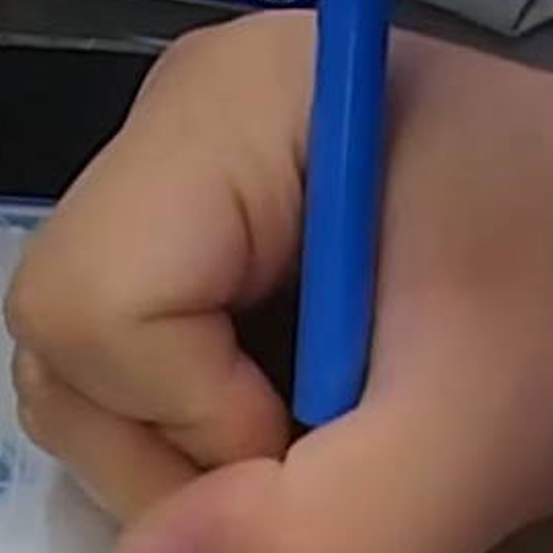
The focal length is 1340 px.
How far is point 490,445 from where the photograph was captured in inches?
6.10

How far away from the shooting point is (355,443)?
15.4 centimetres

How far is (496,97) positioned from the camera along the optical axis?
17.4cm

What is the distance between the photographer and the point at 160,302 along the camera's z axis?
0.149m

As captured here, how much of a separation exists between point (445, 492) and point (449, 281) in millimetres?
26

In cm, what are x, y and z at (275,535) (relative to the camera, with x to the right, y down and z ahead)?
(0.0, 2.9, 15.1)

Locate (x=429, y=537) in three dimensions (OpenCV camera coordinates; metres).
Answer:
(0.017, 0.029, 0.151)

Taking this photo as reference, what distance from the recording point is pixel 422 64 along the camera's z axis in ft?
0.553

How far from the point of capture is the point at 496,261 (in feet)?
0.535

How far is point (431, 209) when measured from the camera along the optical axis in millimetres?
163

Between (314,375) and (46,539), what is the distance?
6.2cm

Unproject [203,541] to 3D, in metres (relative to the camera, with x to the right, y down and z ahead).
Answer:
(-0.008, 0.031, 0.157)

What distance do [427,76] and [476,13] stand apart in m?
0.220

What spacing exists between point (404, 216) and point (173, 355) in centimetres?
3.3

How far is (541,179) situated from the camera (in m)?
0.171

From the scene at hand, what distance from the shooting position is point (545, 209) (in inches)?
6.62

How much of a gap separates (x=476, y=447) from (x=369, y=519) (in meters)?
0.015
